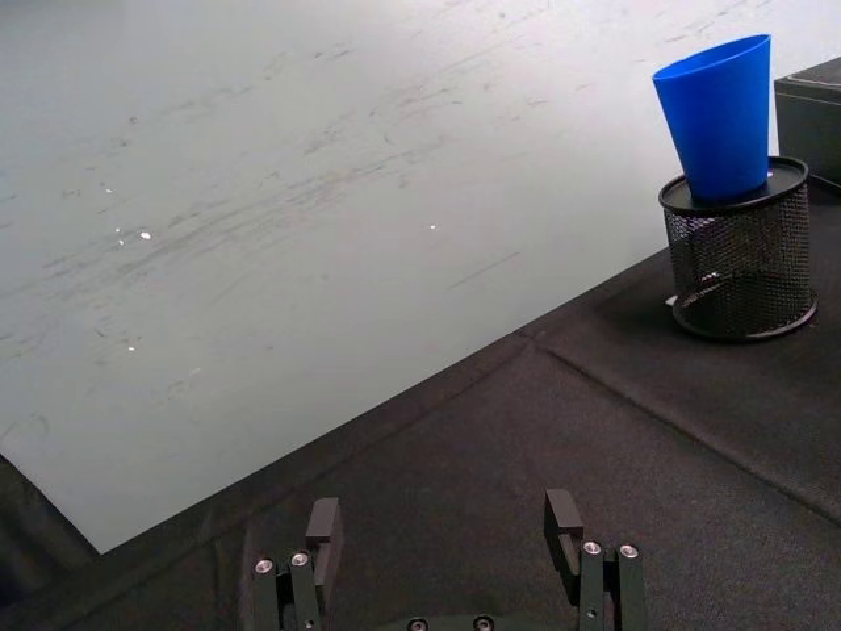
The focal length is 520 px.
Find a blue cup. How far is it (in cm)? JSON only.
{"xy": [714, 92], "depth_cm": 29.4}
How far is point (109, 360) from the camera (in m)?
0.640
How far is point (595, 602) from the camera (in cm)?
13.2
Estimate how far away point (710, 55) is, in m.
0.330
